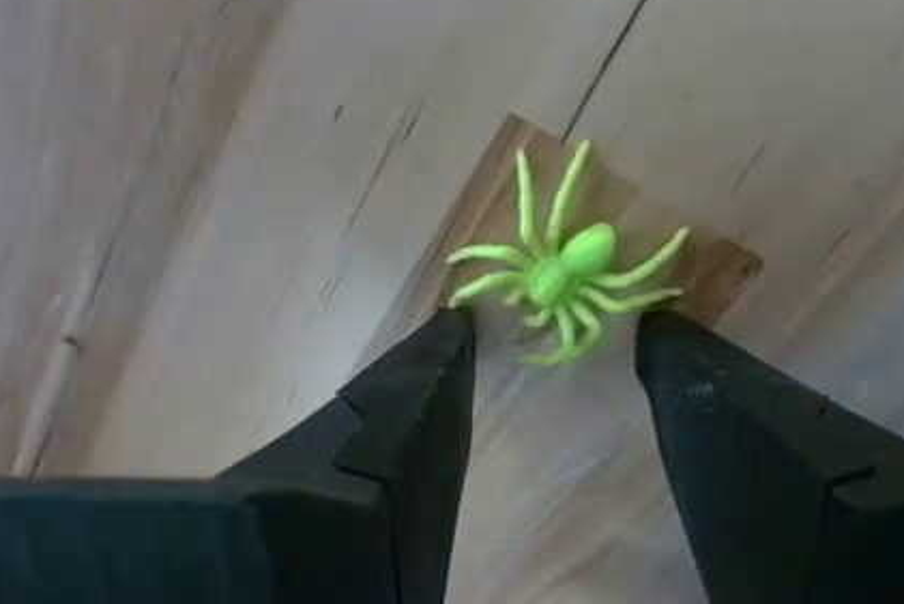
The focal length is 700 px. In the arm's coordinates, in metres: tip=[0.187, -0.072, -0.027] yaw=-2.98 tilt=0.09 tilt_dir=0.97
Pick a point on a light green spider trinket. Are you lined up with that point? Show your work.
Light green spider trinket: pixel (559, 269)
Where the gripper would land: (575, 344)
Gap right in the picture ≈ -0.003 m
Gap up in the picture ≈ 0.021 m
Picture right, in the arm's axes = (cos(yaw), sin(yaw)) = (cos(-2.98), sin(-2.98)) = (-0.987, -0.161)
Picture up, in the arm's axes = (-sin(yaw), cos(yaw)) = (0.161, -0.987)
Move = gap right × picture right + gap up × picture up = -0.003 × (-0.987, -0.161) + 0.021 × (0.161, -0.987) = (0.006, -0.020) m
Target = tip + move = (0.187, -0.072) + (0.006, -0.020) = (0.193, -0.092) m
Distance to move = √(0.006² + (-0.020)²) = 0.021 m
Lined up (within 0.02 m)? 0.021 ≥ 0.02, so no
